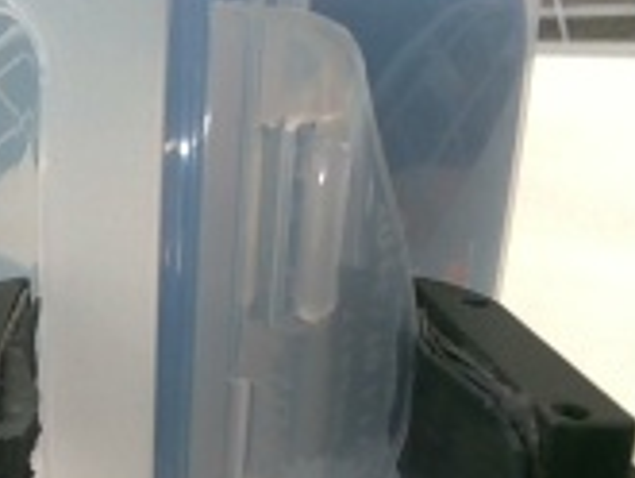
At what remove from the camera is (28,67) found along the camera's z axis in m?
0.094

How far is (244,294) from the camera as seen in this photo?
79 mm

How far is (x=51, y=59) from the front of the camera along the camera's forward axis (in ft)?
0.297

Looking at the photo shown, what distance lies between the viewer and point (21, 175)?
0.329 feet

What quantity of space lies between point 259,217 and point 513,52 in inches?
2.51

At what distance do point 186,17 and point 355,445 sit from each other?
0.162ft

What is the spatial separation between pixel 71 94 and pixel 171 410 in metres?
0.036

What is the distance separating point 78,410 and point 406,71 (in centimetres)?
5.4

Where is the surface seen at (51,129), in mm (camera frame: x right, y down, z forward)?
(-30, -13, 92)

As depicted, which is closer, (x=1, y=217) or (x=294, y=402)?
(x=294, y=402)

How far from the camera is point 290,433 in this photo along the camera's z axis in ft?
0.282

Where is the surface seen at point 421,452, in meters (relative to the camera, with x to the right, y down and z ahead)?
(0.011, 0.024, 0.096)

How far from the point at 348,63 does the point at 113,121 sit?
24 millimetres

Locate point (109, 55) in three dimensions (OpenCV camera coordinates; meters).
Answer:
(-0.021, -0.018, 0.083)

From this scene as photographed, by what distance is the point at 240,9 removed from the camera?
0.074 meters

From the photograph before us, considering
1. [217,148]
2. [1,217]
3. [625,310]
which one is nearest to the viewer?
[217,148]

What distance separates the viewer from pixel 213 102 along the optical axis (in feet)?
0.241

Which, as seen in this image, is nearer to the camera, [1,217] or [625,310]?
[1,217]

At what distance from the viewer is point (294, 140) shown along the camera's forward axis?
3.13 inches

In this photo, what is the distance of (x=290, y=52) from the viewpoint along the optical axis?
0.254 feet

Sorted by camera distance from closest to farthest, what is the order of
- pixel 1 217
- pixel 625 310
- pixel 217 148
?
pixel 217 148
pixel 1 217
pixel 625 310

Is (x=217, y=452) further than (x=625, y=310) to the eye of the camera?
No

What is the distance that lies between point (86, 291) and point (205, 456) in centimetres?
2.3
